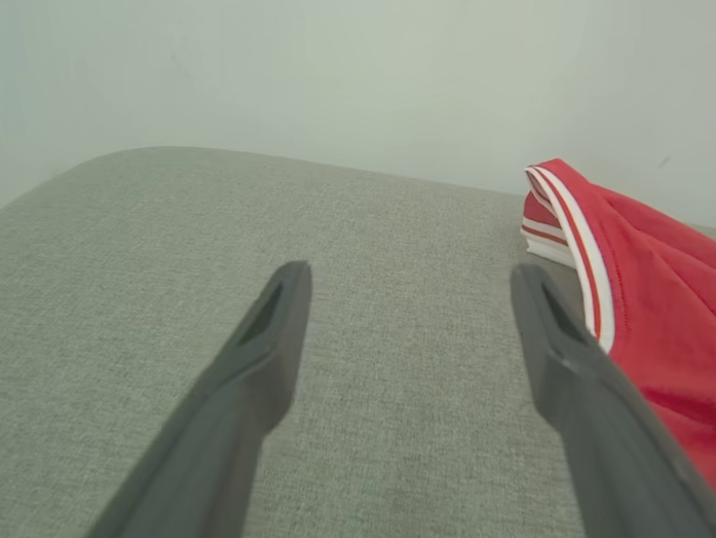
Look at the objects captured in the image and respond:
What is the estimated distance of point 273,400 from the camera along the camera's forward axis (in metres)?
0.088

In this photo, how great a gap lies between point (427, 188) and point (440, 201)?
0.096 ft

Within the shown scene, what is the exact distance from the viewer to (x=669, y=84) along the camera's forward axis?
520 millimetres

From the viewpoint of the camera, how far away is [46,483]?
0.189m

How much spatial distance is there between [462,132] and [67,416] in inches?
19.76

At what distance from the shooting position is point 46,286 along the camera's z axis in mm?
284

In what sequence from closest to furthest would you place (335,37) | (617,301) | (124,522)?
1. (124,522)
2. (617,301)
3. (335,37)

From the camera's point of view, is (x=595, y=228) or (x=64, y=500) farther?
(x=595, y=228)

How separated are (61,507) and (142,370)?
64 mm

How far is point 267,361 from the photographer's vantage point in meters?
0.084

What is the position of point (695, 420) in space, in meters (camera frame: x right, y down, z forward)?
(0.141, 0.063, 0.197)

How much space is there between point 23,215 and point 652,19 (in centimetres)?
60.2

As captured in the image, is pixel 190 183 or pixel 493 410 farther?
pixel 190 183

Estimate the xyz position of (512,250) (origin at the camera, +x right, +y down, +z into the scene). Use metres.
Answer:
(0.105, -0.013, 0.332)

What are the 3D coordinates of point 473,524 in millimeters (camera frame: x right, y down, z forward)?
(42, 93, 179)

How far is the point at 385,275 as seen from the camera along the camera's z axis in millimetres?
295

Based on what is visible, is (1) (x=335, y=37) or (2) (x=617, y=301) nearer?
(2) (x=617, y=301)

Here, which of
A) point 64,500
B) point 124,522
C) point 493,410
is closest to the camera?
point 124,522

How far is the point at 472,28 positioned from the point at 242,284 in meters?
0.412

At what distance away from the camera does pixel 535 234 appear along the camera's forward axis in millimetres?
339

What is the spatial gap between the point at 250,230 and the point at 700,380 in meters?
0.262

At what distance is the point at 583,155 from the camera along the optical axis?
1.884 feet

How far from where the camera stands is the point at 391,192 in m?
0.402
